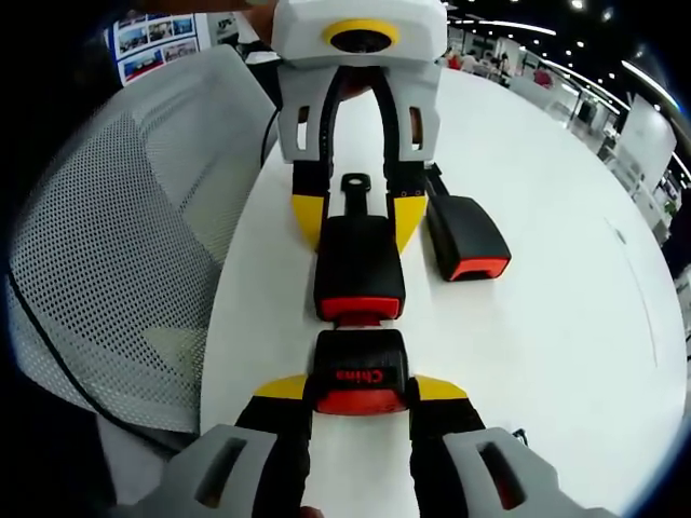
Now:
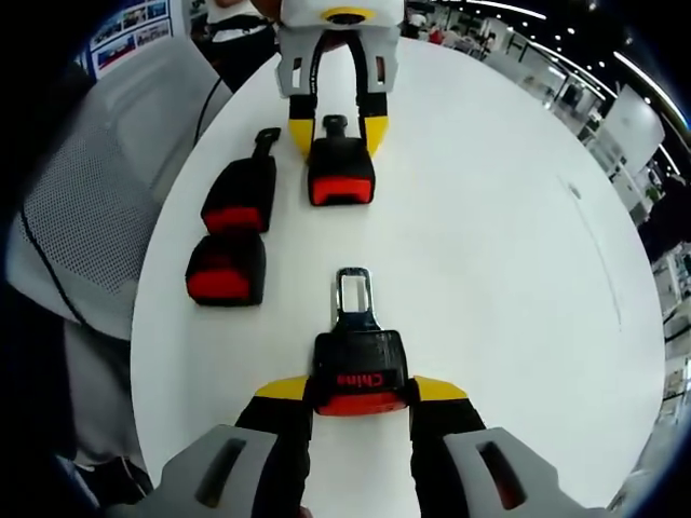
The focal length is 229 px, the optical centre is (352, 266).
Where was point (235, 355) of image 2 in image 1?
[368, 459]
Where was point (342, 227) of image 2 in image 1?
[470, 309]
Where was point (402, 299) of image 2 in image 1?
[523, 379]
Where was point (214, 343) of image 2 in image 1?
[338, 449]
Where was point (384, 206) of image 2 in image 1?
[501, 283]
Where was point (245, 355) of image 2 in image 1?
[380, 458]
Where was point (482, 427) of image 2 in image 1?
on the gripper
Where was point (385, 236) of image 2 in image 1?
[507, 318]
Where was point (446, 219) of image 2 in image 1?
[546, 292]
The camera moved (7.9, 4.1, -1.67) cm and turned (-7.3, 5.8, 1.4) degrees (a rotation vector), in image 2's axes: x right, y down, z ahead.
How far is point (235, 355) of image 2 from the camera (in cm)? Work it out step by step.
In image 1: (368, 459)
Lens distortion: too large to triangulate
Depth ≈ 13.1 cm
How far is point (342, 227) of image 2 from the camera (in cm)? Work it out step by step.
In image 1: (470, 309)
Lens distortion: too large to triangulate
Depth ≈ 17.8 cm
